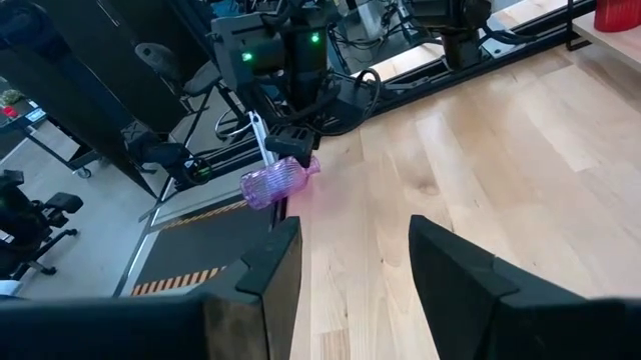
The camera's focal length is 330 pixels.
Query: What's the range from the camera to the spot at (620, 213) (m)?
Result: 0.313 m from the camera.
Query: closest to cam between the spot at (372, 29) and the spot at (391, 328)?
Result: That would be the spot at (391, 328).
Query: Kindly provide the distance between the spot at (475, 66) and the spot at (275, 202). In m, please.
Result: roughly 0.404 m
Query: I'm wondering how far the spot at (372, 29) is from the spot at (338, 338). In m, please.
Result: That's roughly 2.408 m.
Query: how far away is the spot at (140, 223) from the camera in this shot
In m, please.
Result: Estimated at 2.283 m.
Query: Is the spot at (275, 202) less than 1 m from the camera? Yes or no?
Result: yes
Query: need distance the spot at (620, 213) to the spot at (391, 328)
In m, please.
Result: About 0.251 m apart.
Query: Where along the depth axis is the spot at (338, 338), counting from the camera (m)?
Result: Close to 0.354 m.
